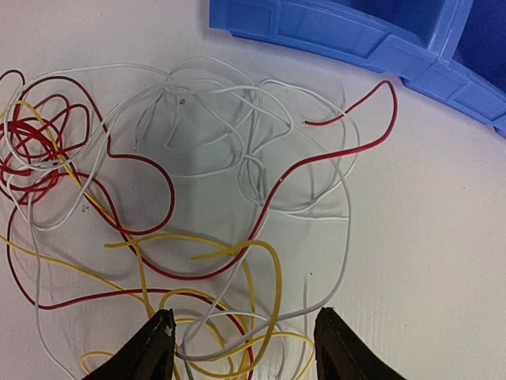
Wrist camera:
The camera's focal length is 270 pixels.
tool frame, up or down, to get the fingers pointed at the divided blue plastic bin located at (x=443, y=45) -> up
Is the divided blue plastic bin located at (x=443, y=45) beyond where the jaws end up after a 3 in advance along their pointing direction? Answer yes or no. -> yes
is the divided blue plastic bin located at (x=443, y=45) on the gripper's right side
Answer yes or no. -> yes
